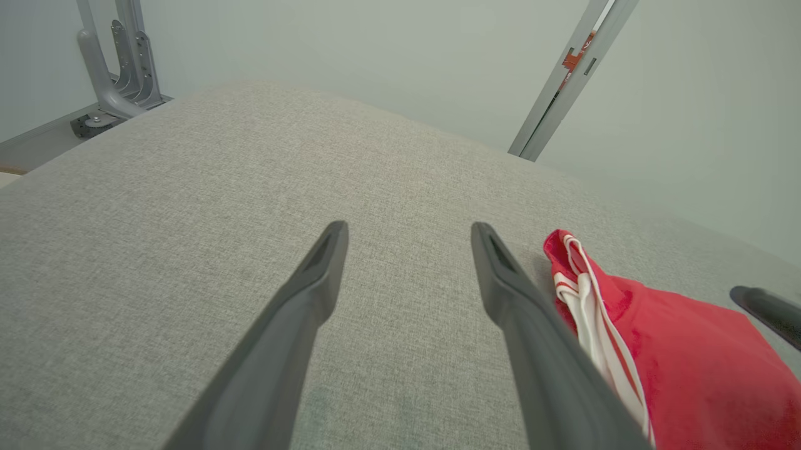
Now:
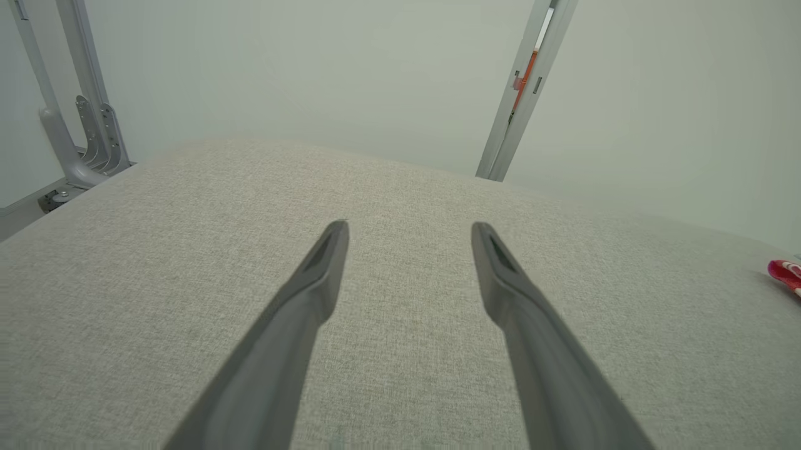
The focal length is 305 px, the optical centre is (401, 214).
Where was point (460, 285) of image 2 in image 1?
hidden
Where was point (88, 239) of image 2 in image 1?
[139, 168]
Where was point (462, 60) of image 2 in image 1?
[516, 28]
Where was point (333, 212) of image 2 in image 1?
[378, 172]
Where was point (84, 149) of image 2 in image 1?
[117, 76]
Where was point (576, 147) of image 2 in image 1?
[617, 138]
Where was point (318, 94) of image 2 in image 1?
[359, 46]
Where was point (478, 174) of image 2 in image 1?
[511, 149]
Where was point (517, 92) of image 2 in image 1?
[567, 71]
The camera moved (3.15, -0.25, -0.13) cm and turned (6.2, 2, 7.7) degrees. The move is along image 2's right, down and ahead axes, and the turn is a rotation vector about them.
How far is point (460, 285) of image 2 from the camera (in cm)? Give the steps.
Same point in image 1: hidden, so can't triangulate
Estimated depth ≈ 25.6 cm
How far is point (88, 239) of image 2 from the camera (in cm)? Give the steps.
Same point in image 1: (139, 168)
Lens distortion: too large to triangulate
Estimated depth ≈ 23.7 cm
